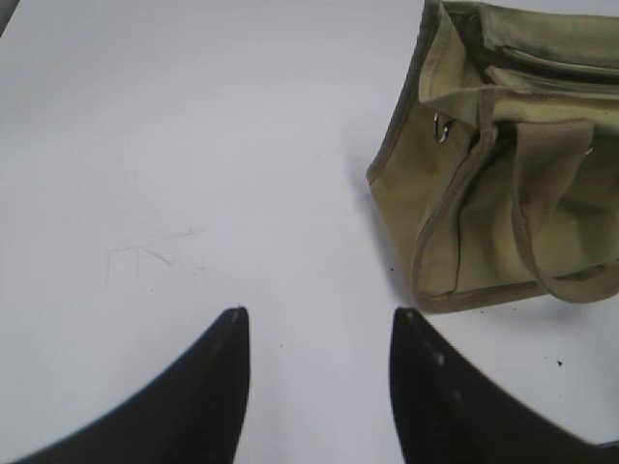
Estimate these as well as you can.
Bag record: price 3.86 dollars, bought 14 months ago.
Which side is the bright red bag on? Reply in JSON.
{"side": "right", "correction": "the bag is olive green, not bright red"}
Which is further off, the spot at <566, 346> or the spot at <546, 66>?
spot at <566, 346>
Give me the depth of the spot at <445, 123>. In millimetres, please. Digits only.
319
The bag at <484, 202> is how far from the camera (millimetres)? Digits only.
345
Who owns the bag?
I can't tell from the photo who owns the bag.
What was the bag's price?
The bag's price was 3.86 dollars.
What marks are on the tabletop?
Thin, faint dark scratches and specks
